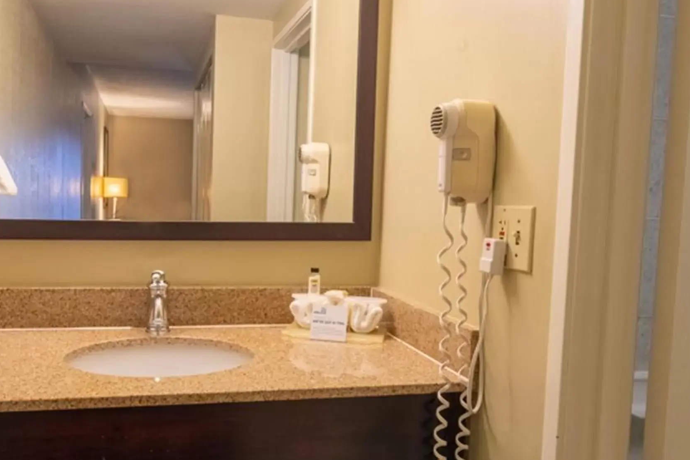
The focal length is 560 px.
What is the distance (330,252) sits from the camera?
63.6 inches

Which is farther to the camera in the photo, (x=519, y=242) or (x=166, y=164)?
(x=166, y=164)

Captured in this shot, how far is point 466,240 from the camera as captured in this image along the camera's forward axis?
3.91 ft

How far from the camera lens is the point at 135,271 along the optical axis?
1.44 metres

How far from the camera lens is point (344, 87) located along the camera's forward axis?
5.23 ft

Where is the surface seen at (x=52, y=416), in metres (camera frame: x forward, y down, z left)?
(0.91, 0.32, 0.51)

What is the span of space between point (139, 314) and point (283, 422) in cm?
58

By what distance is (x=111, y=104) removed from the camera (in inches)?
55.3

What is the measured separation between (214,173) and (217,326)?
1.38 feet

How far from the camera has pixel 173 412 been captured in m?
0.98

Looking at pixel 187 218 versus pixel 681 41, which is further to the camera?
pixel 187 218

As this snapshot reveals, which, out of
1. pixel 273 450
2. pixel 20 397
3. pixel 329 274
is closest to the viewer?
pixel 20 397

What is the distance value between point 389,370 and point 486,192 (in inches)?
16.4

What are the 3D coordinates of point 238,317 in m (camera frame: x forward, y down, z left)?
(1.51, 0.24, 0.30)

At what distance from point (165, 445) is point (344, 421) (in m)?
0.34

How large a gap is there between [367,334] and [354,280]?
239 mm

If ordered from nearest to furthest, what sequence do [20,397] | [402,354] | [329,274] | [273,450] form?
[20,397]
[273,450]
[402,354]
[329,274]

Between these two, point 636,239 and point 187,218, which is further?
point 187,218

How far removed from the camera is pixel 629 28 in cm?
88

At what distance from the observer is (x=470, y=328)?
1.16m

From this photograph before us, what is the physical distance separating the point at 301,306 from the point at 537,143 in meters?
0.73

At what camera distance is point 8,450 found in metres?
0.89

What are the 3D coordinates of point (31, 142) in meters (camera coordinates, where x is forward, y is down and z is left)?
(1.34, -0.22, 0.81)
